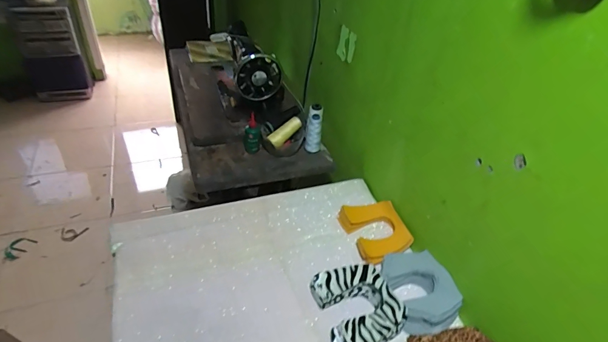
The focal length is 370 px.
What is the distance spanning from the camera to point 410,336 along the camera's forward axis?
659 millimetres

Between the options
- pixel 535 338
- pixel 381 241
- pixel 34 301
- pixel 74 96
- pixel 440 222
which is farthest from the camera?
pixel 74 96

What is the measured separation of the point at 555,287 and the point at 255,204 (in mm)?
587

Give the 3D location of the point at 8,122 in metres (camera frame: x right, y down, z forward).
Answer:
(-1.692, -0.280, 2.116)

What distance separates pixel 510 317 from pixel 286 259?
413 millimetres

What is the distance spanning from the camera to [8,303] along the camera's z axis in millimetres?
1363

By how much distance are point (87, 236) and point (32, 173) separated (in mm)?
468

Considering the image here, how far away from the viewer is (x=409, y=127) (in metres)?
0.811

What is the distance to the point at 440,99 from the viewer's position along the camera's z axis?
703 mm

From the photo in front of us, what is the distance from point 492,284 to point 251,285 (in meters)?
0.433

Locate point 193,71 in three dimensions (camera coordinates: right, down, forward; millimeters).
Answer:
(-389, -352, 1303)

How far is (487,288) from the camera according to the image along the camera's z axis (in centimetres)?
63.3

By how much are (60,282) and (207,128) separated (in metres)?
0.921

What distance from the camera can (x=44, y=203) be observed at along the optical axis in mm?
1773

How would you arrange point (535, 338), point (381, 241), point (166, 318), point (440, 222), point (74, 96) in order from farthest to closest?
point (74, 96) > point (381, 241) > point (440, 222) > point (166, 318) > point (535, 338)

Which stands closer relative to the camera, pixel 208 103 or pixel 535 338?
pixel 535 338

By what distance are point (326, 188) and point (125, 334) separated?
527mm

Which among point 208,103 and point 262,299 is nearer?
point 262,299

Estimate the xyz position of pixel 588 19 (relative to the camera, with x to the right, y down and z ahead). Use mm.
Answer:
(315, -169, 409)

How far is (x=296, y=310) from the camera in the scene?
26.93 inches

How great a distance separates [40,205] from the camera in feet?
5.647

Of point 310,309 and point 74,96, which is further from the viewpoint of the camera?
point 74,96

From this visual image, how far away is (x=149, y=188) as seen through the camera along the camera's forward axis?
203.7 centimetres
